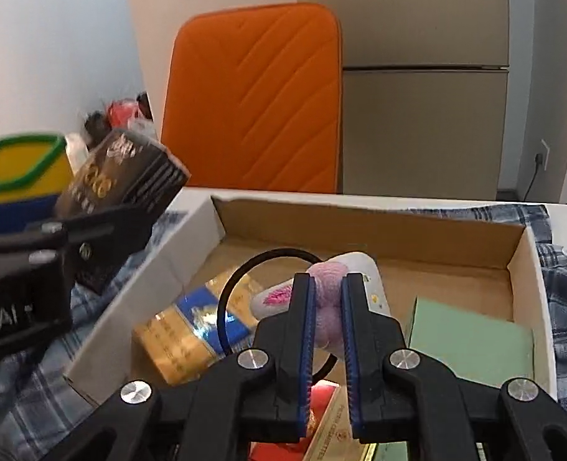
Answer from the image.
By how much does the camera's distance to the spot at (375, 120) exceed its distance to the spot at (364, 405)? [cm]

87.8 cm

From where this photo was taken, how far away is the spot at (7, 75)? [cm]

202.6 cm

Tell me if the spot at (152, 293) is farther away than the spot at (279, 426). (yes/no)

yes

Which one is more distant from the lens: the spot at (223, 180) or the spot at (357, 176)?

the spot at (357, 176)

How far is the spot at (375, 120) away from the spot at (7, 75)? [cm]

259.2 cm

